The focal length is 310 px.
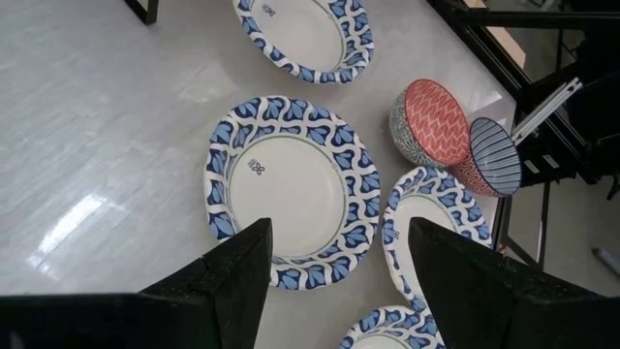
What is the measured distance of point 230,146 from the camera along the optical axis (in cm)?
28.1

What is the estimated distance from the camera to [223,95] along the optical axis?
1.081 ft

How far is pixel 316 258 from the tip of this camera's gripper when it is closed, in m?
0.210

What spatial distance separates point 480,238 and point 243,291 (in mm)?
423

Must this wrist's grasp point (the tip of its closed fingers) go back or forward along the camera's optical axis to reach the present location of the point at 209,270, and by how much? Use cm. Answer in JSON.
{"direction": "back", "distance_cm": 4.2}

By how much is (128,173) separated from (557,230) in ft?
8.948

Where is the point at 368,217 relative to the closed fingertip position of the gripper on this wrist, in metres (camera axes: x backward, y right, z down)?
(-0.221, 0.049, 0.023)

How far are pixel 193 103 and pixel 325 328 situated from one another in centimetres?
26.1

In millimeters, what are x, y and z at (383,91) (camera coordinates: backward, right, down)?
(-459, 103, -126)

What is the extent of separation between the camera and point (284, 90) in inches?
14.57

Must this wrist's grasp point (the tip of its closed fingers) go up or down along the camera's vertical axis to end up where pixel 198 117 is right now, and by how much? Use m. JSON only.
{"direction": "up", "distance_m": 0.079}

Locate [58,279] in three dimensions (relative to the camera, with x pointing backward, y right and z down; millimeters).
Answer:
(-225, -184, 74)

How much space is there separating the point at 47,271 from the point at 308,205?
22.3cm

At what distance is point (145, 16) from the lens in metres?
0.300

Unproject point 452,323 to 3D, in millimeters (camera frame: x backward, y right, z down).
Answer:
(-79, 36, 37)

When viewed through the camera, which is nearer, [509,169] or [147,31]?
[147,31]

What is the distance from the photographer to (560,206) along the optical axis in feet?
7.648

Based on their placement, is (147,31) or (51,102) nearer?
(51,102)

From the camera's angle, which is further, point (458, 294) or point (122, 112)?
point (122, 112)

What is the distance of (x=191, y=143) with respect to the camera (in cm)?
29.9

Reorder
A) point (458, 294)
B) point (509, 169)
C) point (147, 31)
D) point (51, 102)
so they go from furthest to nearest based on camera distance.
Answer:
point (509, 169), point (147, 31), point (51, 102), point (458, 294)

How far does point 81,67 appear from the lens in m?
0.269

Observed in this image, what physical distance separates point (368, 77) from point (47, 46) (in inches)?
14.15

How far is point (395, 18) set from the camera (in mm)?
529

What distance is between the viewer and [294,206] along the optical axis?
33.3 centimetres

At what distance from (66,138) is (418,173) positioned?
354mm

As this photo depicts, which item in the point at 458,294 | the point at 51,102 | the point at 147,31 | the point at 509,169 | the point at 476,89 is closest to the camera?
the point at 458,294
